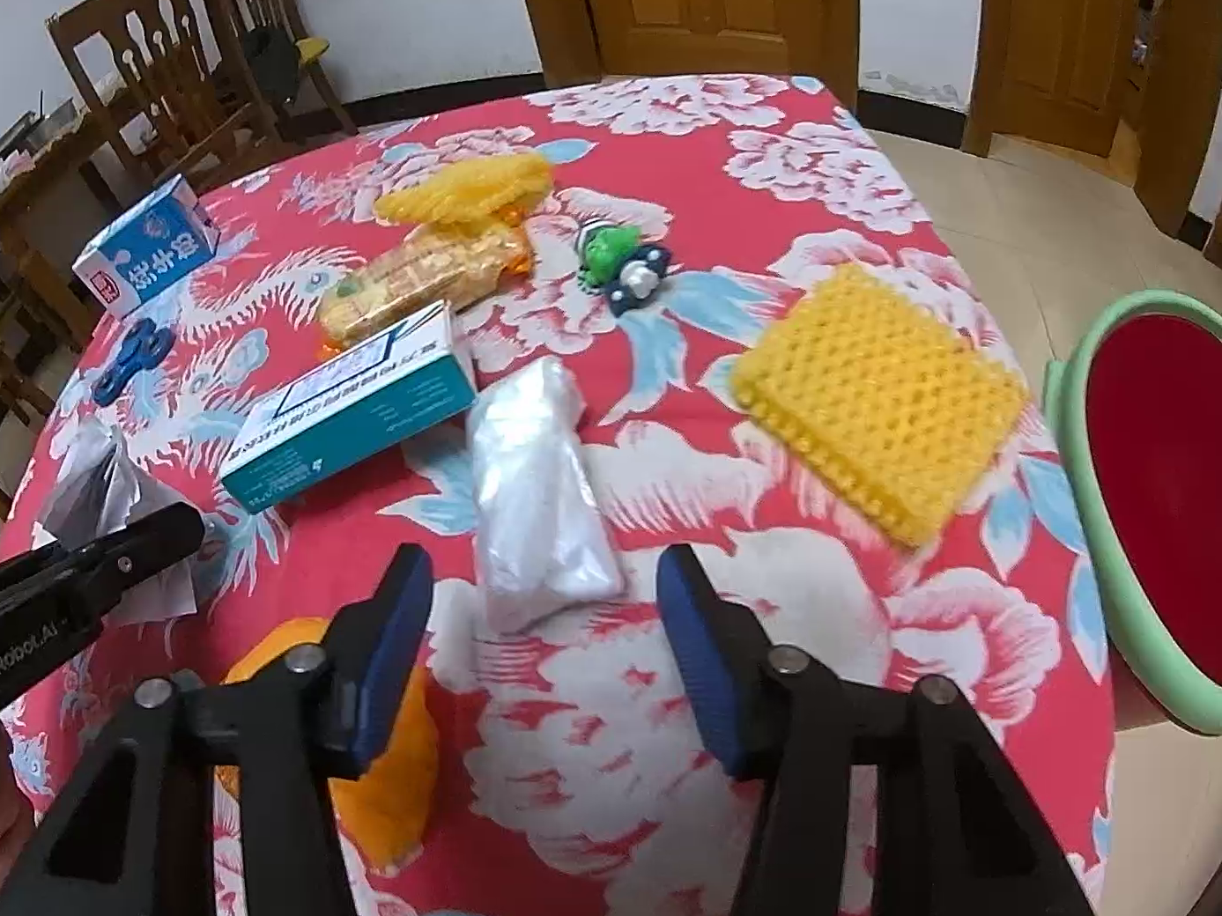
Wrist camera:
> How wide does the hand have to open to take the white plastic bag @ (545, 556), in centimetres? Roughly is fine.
3 centimetres
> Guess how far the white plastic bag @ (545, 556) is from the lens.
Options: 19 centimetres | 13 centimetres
13 centimetres
